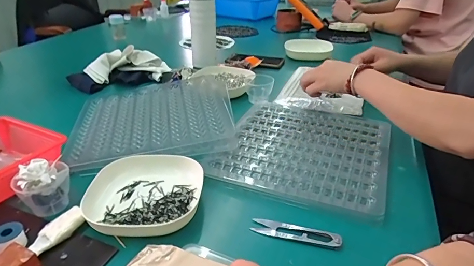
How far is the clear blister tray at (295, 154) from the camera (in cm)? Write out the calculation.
Edges: (201, 161), (386, 191)
Actual size ≈ 30.9 cm
Size in the image = √((386 − 201)² + (191 − 161)²) = 187 px
Focal length ≈ 340 px
Distance = focal length × actual size / size in the image = 340 × 30.9 / 187 = 56.2 cm
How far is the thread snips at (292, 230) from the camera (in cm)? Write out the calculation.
Edges: (250, 227), (342, 245)
Actual size ≈ 10.9 cm
Size in the image = √((342 − 250)² + (245 − 227)²) = 94 px
Distance = focal length × actual size / size in the image = 340 × 10.9 / 94 = 39.4 cm
